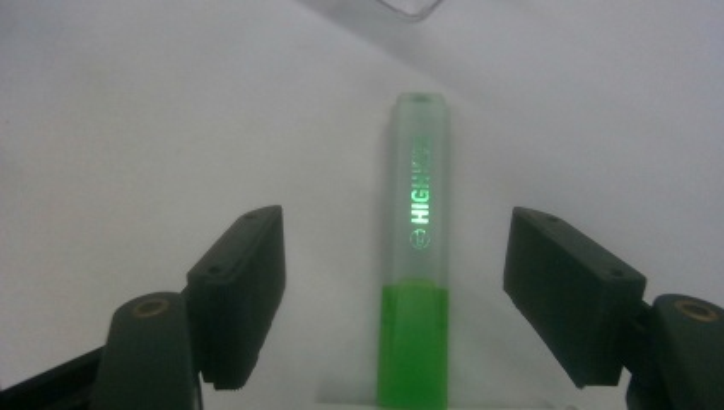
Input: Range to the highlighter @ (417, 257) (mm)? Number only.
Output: 135
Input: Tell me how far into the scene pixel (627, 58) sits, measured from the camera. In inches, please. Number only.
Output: 6.8
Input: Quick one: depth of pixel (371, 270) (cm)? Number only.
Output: 14.9
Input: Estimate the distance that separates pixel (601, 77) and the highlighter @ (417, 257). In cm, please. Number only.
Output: 12.5
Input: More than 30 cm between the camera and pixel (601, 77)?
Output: nope
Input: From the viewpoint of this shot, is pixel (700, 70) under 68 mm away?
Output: nope
